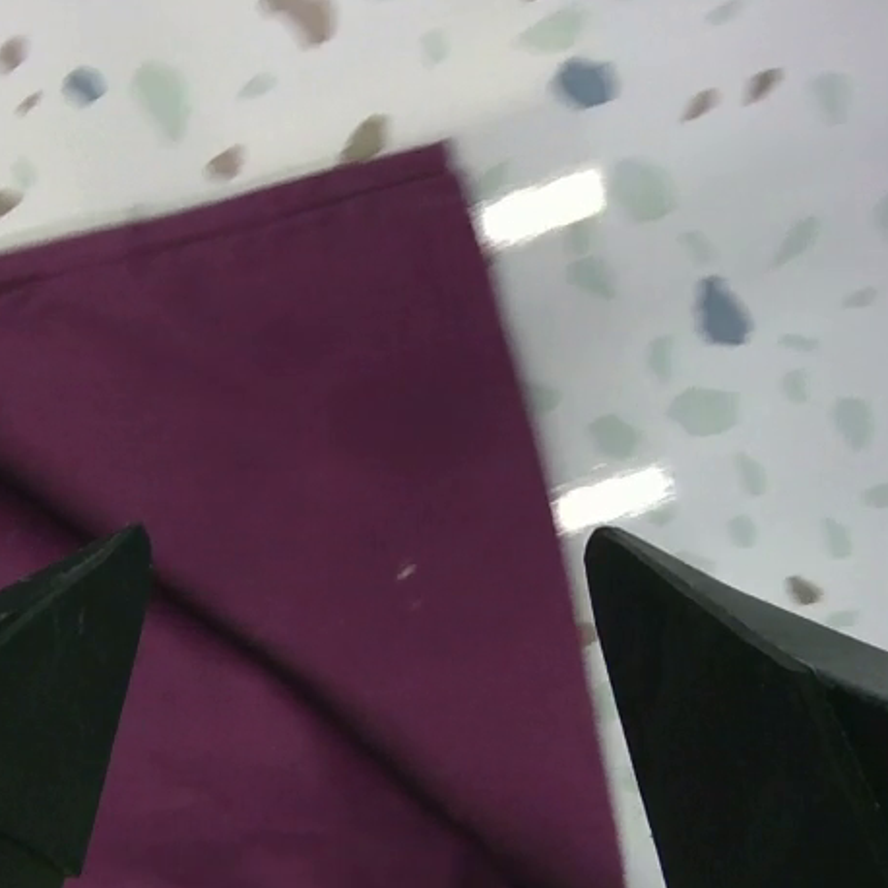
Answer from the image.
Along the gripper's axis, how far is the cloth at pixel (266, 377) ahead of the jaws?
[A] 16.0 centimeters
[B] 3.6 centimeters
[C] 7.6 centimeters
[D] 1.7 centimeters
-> C
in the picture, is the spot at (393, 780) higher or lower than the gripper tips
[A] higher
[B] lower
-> B
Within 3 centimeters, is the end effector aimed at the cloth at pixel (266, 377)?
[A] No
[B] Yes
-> A
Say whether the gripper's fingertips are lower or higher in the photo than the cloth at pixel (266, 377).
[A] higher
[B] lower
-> B
